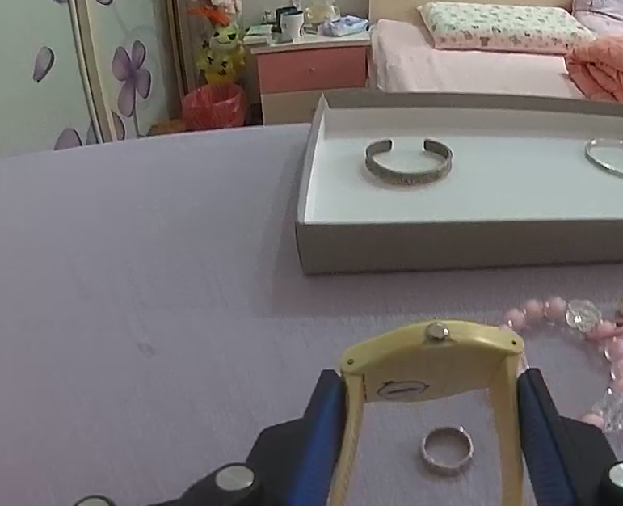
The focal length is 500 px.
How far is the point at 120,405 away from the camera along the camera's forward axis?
0.222 metres

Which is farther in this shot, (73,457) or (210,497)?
(73,457)

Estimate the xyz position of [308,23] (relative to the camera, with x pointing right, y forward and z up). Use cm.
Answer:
(-5.2, 191.4, 94.2)

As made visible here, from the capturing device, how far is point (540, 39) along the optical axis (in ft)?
5.175

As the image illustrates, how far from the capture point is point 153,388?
0.752ft

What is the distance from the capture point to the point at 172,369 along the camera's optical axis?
0.237 meters

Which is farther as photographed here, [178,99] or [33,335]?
[178,99]

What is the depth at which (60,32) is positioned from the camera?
1.179 metres

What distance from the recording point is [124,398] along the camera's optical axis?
0.738ft

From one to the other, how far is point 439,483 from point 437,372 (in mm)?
85

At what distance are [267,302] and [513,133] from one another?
27.8 centimetres

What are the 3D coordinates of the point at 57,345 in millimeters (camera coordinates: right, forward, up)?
(-150, 258, -51)

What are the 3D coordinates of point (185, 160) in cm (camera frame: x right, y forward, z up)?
(-11.2, 42.1, 7.9)

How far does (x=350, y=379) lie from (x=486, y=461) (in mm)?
100

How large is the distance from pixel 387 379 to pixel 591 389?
0.135 meters

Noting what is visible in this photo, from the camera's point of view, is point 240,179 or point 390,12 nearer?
point 240,179

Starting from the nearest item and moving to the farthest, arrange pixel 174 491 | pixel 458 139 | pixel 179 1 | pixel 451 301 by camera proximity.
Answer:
pixel 174 491, pixel 451 301, pixel 458 139, pixel 179 1

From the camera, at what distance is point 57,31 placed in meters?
1.166

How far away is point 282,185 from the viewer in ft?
1.206

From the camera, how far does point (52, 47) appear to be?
115.2 cm

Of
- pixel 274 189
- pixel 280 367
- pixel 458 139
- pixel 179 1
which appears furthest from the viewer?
pixel 179 1

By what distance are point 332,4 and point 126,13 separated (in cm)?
90.8

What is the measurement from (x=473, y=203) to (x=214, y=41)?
6.190 ft
